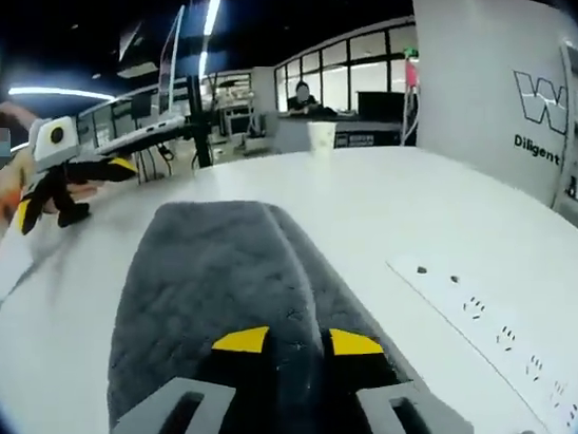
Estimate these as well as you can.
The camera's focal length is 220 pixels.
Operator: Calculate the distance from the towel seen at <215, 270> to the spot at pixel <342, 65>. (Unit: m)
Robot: 4.746 m
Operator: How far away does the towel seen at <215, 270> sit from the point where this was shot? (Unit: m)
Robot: 0.176 m
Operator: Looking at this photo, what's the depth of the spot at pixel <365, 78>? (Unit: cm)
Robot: 325.5 cm
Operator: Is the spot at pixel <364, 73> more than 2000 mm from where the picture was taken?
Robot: yes
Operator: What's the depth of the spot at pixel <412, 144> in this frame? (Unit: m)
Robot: 2.165 m
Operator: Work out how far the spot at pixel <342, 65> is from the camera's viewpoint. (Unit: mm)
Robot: 3621 mm
